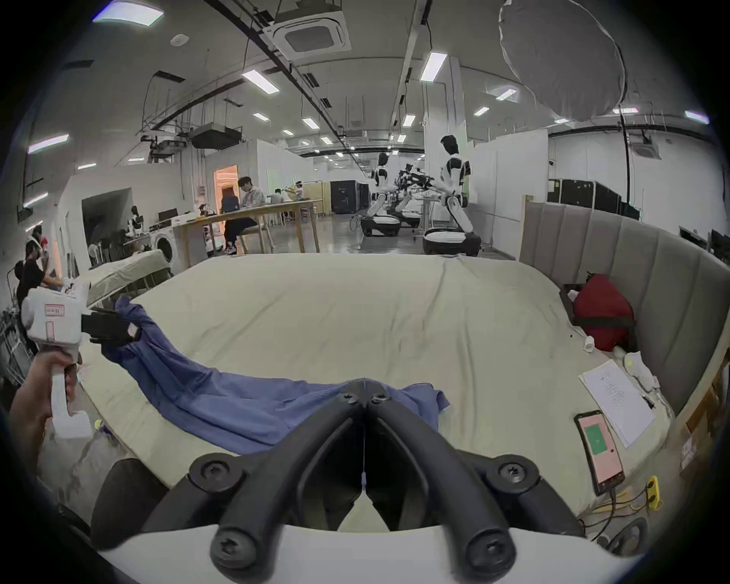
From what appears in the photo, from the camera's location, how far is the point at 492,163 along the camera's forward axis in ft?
8.250

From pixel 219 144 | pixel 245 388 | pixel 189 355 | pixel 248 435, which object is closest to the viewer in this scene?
pixel 248 435

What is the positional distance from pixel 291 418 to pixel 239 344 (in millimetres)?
254

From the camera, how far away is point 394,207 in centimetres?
467.4

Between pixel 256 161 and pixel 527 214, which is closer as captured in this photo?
pixel 527 214

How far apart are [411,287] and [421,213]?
169.56 inches

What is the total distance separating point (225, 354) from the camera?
15.97 inches

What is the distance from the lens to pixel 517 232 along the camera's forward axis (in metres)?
2.316

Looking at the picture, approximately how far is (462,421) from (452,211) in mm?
2517

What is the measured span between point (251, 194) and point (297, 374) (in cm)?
339.6

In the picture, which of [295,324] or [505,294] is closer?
[295,324]

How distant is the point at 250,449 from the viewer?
0.216 metres

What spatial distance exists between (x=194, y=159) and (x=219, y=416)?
8.711 meters

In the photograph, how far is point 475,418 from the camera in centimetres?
26.9

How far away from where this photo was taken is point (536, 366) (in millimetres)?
339

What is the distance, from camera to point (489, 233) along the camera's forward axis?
294.9 cm

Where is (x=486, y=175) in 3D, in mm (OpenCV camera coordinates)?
(1908, -1827, 2716)

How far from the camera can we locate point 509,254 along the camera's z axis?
2.539m

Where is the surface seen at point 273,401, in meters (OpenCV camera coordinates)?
(-0.147, 0.176, 0.300)

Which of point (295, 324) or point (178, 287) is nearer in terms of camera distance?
point (295, 324)

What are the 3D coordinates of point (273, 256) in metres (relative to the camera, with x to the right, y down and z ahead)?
(-0.523, -0.204, 1.154)

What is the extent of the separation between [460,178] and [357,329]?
2323mm

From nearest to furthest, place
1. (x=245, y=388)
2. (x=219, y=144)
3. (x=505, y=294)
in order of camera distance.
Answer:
(x=245, y=388)
(x=505, y=294)
(x=219, y=144)
